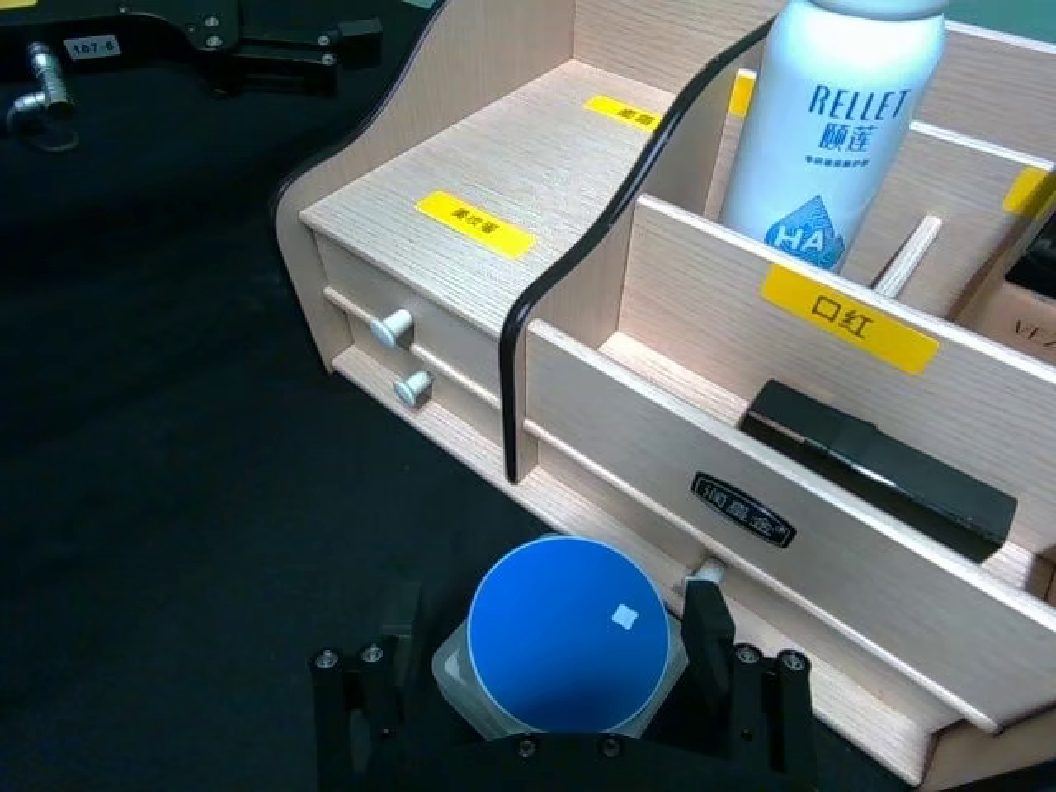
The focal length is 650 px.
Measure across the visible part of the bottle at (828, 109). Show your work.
True size: about 4.2 cm
Opposite edges: (758, 79), (900, 141)
Size in pixels = sqrt((900 - 758)^2 + (141 - 79)^2) = 155 px
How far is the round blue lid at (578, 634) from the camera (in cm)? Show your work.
True size: about 5.2 cm
Opposite edges: (467, 634), (667, 634)
Size in pixels = 667 - 467 = 200 px
Depth = focal length * true size / size in pixels = 650 * 5.2 / 200 = 16.9 cm
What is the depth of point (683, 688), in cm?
21.4
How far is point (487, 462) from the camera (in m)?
0.26
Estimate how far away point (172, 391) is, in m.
0.29
